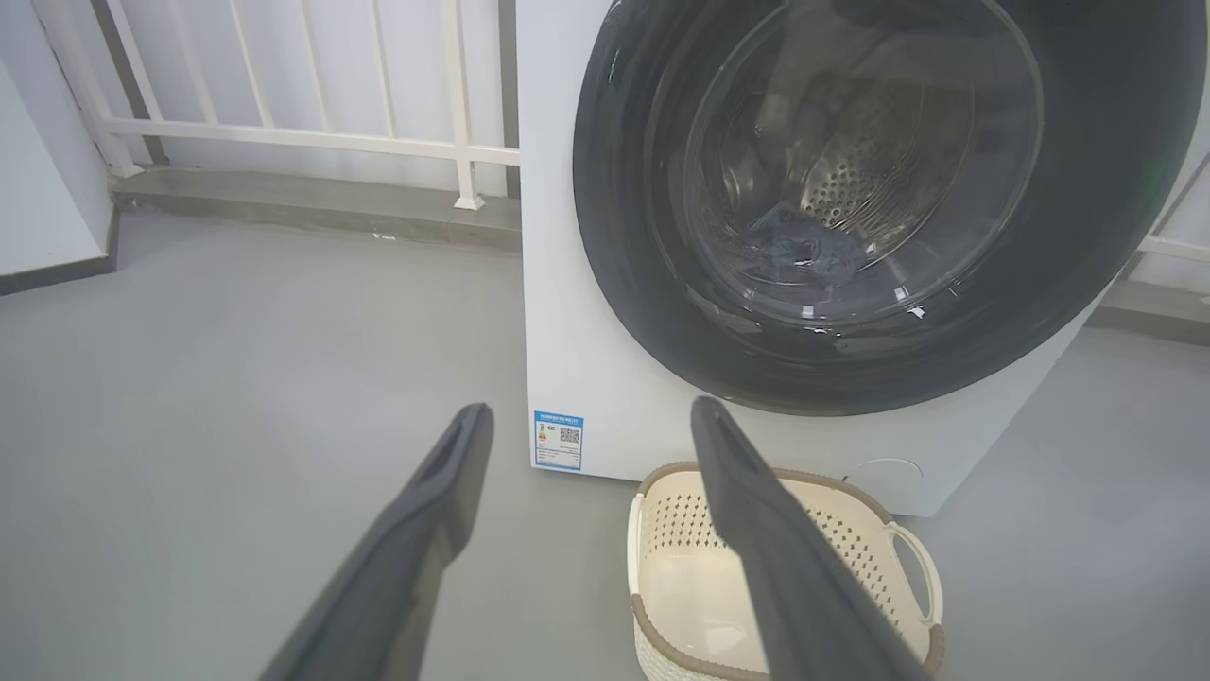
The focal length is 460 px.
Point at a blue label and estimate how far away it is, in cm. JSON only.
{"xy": [559, 441], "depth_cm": 63.9}
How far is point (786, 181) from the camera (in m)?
0.434
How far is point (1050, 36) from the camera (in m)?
0.309
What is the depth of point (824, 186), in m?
0.438
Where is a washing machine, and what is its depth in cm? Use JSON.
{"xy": [559, 283], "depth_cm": 49.3}
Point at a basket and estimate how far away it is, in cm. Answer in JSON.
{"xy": [880, 559], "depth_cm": 50.4}
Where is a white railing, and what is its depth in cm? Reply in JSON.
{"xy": [283, 137], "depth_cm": 124.7}
